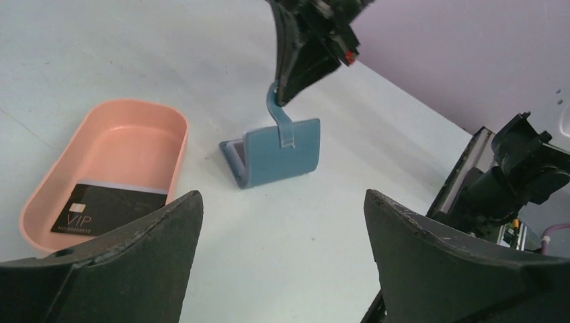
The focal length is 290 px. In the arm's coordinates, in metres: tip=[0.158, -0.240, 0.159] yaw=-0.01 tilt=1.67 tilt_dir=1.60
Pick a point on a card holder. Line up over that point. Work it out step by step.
Card holder: at (279, 151)
Where the gripper would land: (232, 304)
Gap right in the image ≈ 0.023 m
Gap up in the image ≈ 0.150 m
Image right, in the arm's axes = (cos(yaw), sin(yaw)) = (cos(-0.01), sin(-0.01)) = (1.000, -0.010)
Image up, in the arm's axes = (-sin(yaw), cos(yaw)) = (0.010, 1.000)
Move = gap right · image right + gap up · image up = 0.023 · (1.000, -0.010) + 0.150 · (0.010, 1.000) = (0.025, 0.150) m
Goal = tip + move = (0.158, -0.240) + (0.025, 0.150) = (0.183, -0.090) m
Length of the move = √(0.025² + 0.150²) = 0.152 m
Lined up already (within 0.02 m)? 0.152 ≥ 0.02, so no
